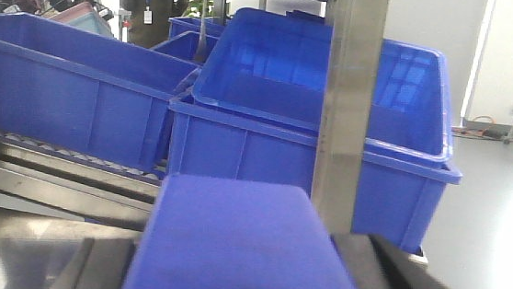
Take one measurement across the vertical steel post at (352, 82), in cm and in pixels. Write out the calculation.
True span ≈ 5.9 cm
Opposite edges: (328, 79), (373, 86)
Span in pixels = √((373 − 328)² + (86 − 79)²) = 46 px
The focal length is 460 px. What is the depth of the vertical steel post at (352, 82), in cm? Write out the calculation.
Depth = focal length × true span ÷ span in pixels = 460 × 5.9 ÷ 46 = 59.0 cm
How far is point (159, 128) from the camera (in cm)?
82.9
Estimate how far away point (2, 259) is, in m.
0.62
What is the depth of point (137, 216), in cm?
73.4
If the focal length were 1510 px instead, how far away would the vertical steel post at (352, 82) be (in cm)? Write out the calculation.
Depth = focal length × true span ÷ span in pixels = 1510 × 5.9 ÷ 46 = 193.7 cm
